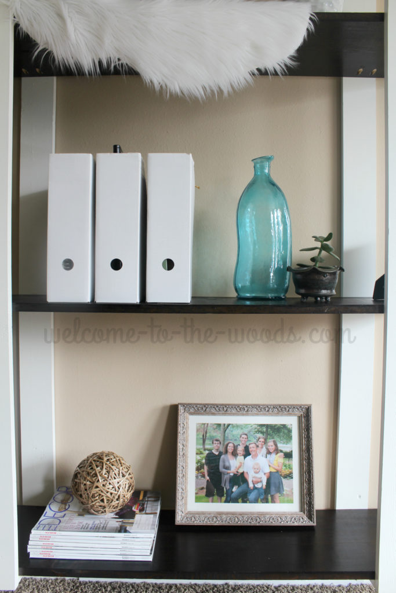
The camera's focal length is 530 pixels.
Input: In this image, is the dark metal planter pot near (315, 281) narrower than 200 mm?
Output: yes
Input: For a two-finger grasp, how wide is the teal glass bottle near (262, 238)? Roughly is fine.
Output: approximately 113 mm
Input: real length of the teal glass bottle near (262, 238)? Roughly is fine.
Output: approximately 306 mm
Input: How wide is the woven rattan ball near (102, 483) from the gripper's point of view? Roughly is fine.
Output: approximately 130 mm
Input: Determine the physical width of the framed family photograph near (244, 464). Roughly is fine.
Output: approximately 313 mm
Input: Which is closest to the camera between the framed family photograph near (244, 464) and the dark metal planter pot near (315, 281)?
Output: the dark metal planter pot
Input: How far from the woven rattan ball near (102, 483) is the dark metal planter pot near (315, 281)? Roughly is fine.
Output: approximately 607 mm
